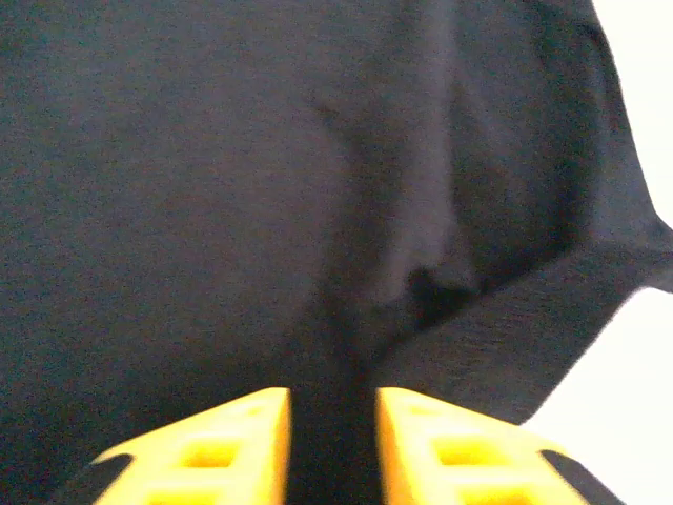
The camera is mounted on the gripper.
How far away does the spot at pixel (546,39) sit from the point where this was shot in cm?
17.2
Report the depth value at the spot at pixel (212,332). (Unit: cm)
10.0
How far is the spot at pixel (546,39) from the spot at pixel (224,20) in cm?
13.7
How far from the camera would you say the spot at pixel (384,133) is in cm?
12.0
Give the 3D distance separating the spot at pixel (625,209) and the spot at pixel (212,332). (Unit: cm)
18.1
